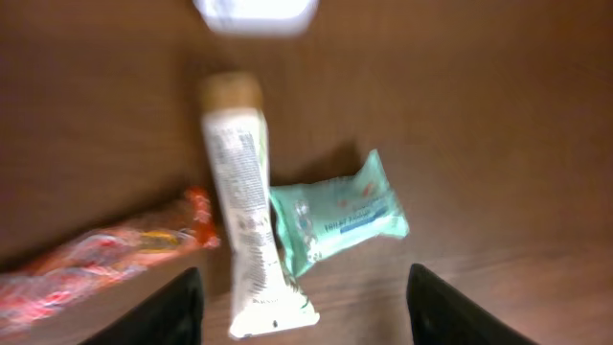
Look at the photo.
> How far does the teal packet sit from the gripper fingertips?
Around 19.6 centimeters.
